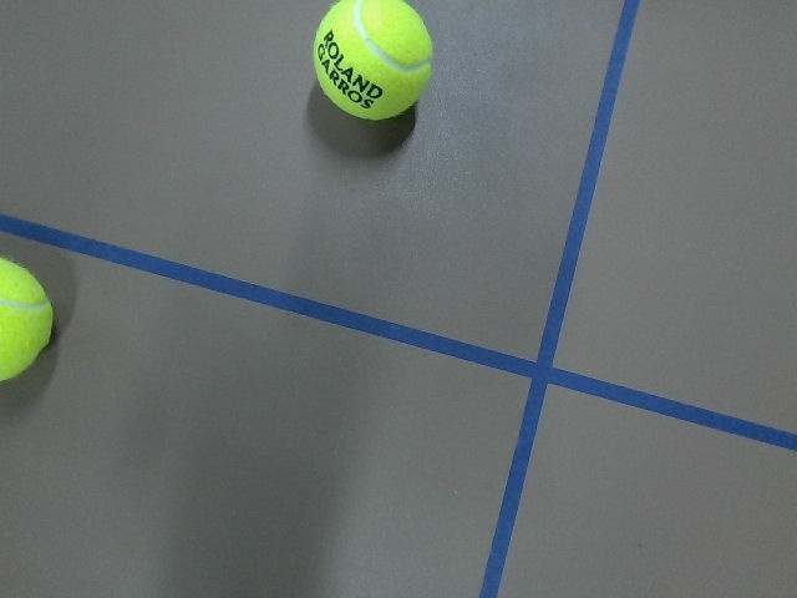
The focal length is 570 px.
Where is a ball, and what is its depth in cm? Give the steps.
Location: (371, 52)
Opposite edges: (314, 59), (430, 59)
Size in pixels = 430 - 314 = 116 px
Physical size: about 6.4 cm
Distance from the camera = focal length * physical size / size in pixels = 570 * 6.4 / 116 = 31.4 cm
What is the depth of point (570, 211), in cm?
36.7
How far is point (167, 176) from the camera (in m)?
0.352
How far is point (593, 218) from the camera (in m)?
0.367
